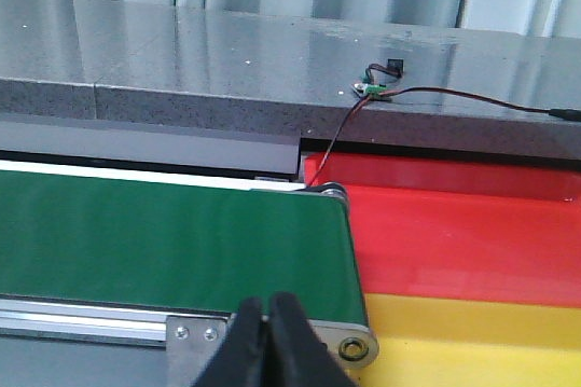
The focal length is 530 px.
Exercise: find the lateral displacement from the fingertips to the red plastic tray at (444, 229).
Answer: right 174 mm
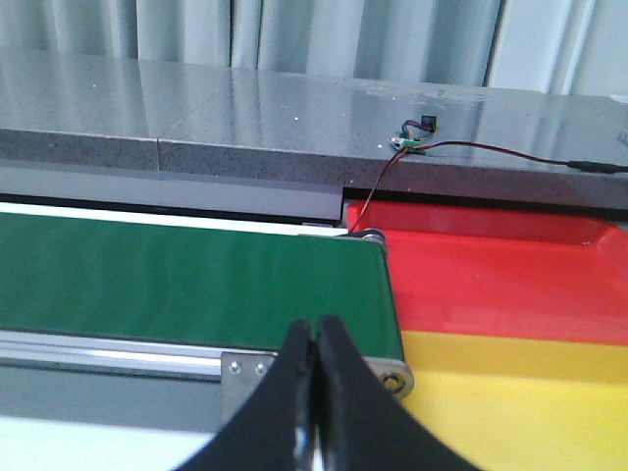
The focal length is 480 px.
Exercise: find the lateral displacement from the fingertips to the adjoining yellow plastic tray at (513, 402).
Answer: right 142 mm
